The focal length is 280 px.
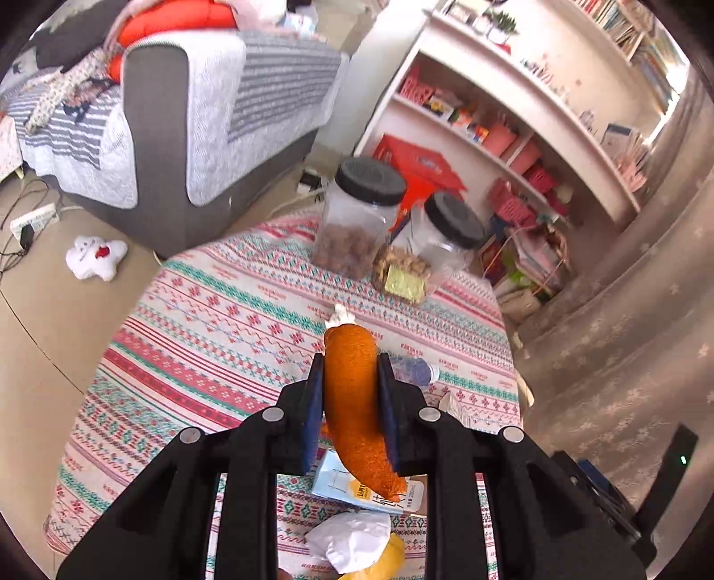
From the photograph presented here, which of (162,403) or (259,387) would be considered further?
(259,387)

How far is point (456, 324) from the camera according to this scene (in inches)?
18.52

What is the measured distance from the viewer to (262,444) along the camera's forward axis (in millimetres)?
63

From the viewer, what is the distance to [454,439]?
2.50 inches

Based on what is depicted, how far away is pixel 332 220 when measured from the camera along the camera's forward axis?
34.7 cm

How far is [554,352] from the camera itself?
72.9cm

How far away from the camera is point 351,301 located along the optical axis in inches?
15.84

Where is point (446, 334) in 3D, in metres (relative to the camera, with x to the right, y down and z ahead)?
(0.158, 0.066, 0.440)

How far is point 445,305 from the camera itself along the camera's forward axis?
0.487 metres

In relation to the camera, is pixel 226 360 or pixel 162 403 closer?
pixel 162 403

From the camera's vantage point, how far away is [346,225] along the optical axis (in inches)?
13.67

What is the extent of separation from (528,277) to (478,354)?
661 mm

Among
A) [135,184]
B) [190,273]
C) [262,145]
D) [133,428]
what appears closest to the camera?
[133,428]

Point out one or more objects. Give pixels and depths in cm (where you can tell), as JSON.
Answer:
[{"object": "patterned table", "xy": [201, 321], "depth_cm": 29.3}, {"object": "white wrapper", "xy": [352, 539]}, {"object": "orange peel", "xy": [357, 402], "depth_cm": 10.1}]

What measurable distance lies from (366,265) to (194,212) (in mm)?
349

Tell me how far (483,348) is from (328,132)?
1.031 metres

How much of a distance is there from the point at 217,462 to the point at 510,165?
115.7cm

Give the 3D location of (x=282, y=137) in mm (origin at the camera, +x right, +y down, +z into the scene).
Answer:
(-185, -423, 635)
